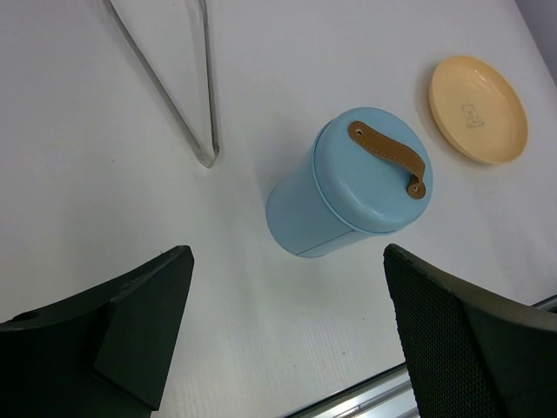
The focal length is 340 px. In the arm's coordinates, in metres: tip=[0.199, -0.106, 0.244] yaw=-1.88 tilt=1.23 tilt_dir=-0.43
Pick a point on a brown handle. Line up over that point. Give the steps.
Brown handle: at (378, 144)
Going straight down, the gripper lands at: (215, 296)
Gap right in the image ≈ 0.097 m
Gap up in the image ≈ 0.105 m
Image right, in the arm's axes = (cos(yaw), sin(yaw)) = (cos(-1.88), sin(-1.88)) = (-0.304, -0.953)
Image up, in the arm's axes = (-sin(yaw), cos(yaw)) = (0.953, -0.304)
Move = gap right · image right + gap up · image up = 0.097 · (-0.304, -0.953) + 0.105 · (0.953, -0.304) = (0.071, -0.124) m
Target = tip + move = (0.199, -0.106) + (0.071, -0.124) = (0.270, -0.230) m
Distance to move = √(0.071² + (-0.124)²) = 0.143 m
Lined up to begin with (within 0.02 m)? 0.143 ≥ 0.02, so no
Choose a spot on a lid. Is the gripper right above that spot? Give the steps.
Lid: at (366, 187)
Going straight down, the gripper lands at: (215, 296)
Gap right in the image ≈ 0.087 m
Gap up in the image ≈ 0.070 m
Image right, in the arm's axes = (cos(yaw), sin(yaw)) = (cos(-1.88), sin(-1.88)) = (-0.304, -0.953)
Image up, in the arm's axes = (-sin(yaw), cos(yaw)) = (0.953, -0.304)
Move = gap right · image right + gap up · image up = 0.087 · (-0.304, -0.953) + 0.070 · (0.953, -0.304) = (0.040, -0.104) m
Target = tip + move = (0.199, -0.106) + (0.040, -0.104) = (0.239, -0.210) m
Distance to move = √(0.040² + (-0.104)²) = 0.111 m
Lined up (within 0.02 m)? 0.111 ≥ 0.02, so no
